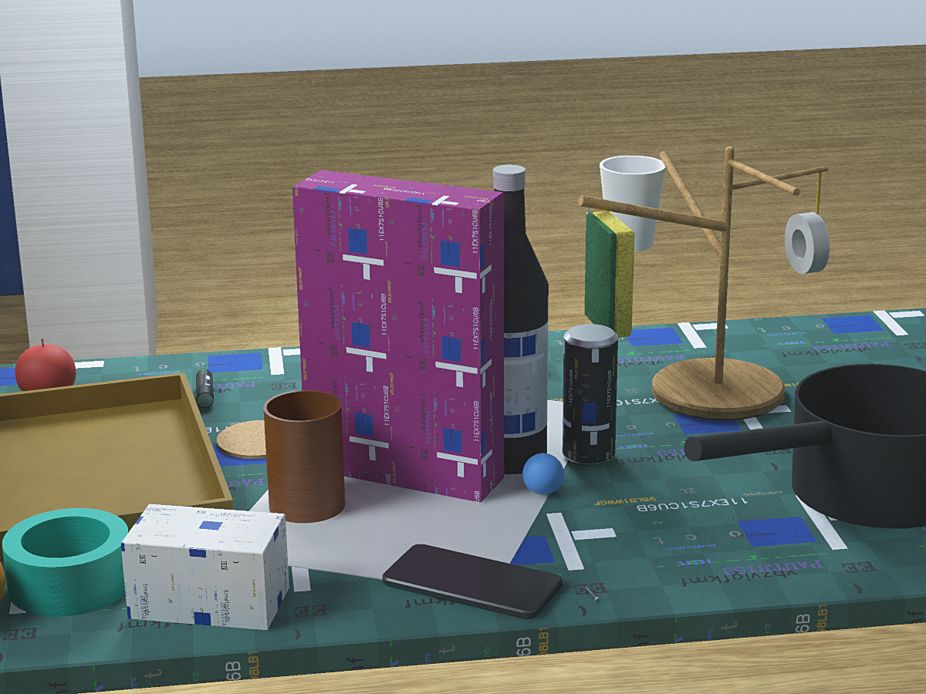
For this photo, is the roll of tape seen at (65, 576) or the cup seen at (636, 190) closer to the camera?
The roll of tape is nearer.
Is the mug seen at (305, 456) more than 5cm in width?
yes
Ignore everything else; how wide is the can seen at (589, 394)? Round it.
Close to 5cm.
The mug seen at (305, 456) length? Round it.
close to 13cm
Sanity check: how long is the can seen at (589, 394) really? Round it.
That's around 14cm.
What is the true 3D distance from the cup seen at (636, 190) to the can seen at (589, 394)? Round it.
Just about 33cm.
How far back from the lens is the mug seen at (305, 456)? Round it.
I'd estimate 165cm.
